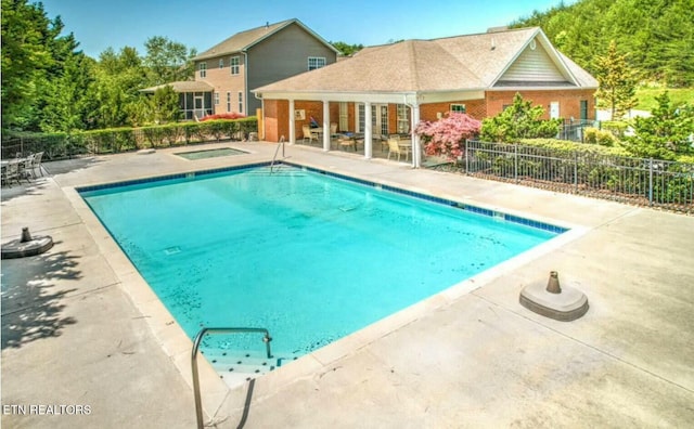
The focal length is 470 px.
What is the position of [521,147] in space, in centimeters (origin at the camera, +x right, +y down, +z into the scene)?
(501, -192, 1347)

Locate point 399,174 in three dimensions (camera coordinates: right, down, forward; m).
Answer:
(1.73, -1.30, 15.34)

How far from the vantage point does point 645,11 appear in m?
43.2

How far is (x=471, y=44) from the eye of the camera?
811 inches

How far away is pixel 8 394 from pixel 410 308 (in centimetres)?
436

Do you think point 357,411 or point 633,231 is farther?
point 633,231

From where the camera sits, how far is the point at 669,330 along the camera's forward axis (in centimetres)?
525

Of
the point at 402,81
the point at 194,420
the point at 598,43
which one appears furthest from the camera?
the point at 598,43

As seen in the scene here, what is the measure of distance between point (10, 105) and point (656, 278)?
60.9 feet

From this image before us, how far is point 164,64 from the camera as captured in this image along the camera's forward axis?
6219 centimetres

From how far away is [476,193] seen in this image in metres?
12.5

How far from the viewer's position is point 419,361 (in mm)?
4793

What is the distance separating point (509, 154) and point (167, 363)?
11498 millimetres

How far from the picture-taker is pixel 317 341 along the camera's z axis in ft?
20.8

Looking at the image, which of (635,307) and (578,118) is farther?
(578,118)

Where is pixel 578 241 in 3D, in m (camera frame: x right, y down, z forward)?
(4.19, 0.48, 8.46)

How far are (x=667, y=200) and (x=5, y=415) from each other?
1215 cm

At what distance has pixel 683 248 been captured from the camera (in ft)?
25.6

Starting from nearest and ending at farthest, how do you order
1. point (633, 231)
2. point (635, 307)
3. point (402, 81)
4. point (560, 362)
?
1. point (560, 362)
2. point (635, 307)
3. point (633, 231)
4. point (402, 81)

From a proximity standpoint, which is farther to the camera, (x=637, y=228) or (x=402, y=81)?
(x=402, y=81)

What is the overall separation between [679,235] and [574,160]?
13.3ft

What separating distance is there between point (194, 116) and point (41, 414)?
33547 mm

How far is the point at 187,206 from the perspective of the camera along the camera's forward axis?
13.5 m
